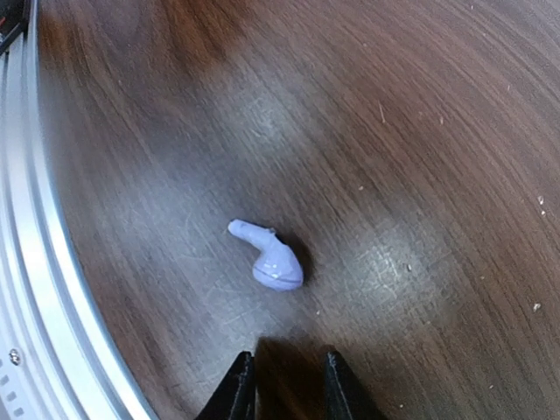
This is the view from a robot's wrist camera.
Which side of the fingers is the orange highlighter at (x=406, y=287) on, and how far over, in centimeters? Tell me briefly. I can't spot any orange highlighter.
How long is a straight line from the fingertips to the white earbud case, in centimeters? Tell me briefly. I can't find the white earbud case in this picture.
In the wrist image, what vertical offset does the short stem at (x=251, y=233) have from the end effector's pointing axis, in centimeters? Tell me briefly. Around 4.0 cm up, I think.
